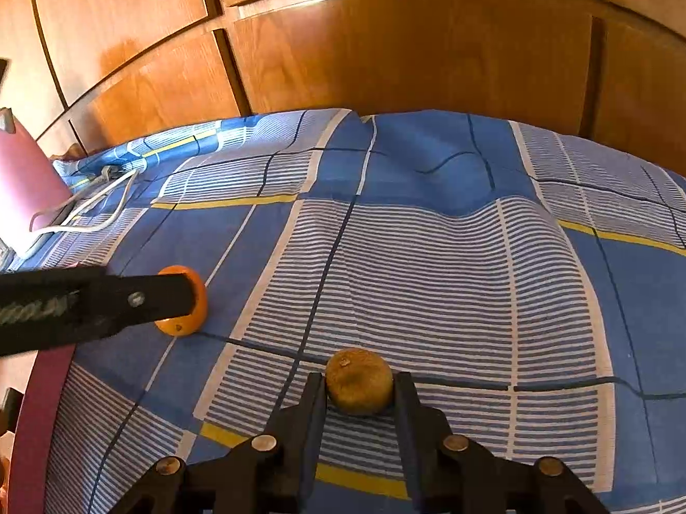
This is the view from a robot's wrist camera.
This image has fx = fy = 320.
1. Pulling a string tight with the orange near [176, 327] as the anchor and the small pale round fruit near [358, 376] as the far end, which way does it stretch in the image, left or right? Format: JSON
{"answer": "right"}
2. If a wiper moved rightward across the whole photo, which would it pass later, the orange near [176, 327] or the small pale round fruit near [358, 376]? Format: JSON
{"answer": "the small pale round fruit"}
